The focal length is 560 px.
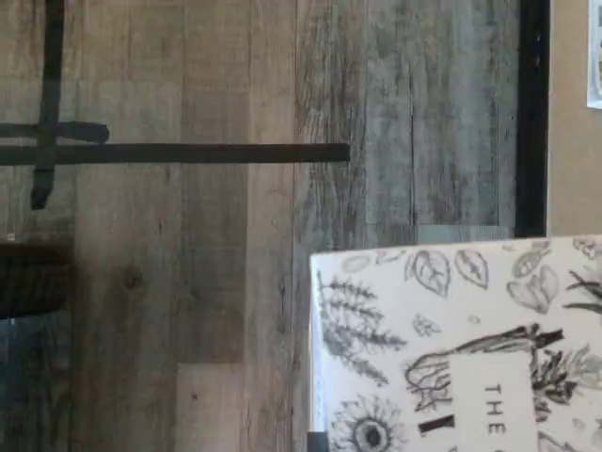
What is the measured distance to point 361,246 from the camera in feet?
1.86

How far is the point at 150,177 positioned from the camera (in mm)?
564

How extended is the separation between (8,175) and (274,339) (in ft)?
1.00

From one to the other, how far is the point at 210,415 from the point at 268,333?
9.7 centimetres

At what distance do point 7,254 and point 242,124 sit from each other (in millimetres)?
256

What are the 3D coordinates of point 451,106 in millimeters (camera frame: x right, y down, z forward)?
(145, -131, 578)

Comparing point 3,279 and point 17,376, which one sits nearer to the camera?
point 3,279

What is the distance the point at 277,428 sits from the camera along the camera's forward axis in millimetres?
558

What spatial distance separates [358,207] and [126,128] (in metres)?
0.24

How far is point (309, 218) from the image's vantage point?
56.8 cm

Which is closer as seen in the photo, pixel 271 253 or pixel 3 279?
pixel 3 279

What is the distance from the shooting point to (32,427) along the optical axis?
1.801 ft

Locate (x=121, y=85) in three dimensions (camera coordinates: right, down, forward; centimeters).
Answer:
(-18.6, -15.0, 56.7)

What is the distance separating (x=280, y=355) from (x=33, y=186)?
293 millimetres

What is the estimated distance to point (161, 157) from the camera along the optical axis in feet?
1.85

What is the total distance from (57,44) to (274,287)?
0.32 metres

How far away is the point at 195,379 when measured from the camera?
0.56 metres

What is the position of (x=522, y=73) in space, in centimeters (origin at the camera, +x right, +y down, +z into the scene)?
(21.6, -16.4, 57.7)

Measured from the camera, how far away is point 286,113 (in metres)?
0.57

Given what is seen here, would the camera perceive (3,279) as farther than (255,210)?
No

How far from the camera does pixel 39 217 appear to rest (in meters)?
0.56
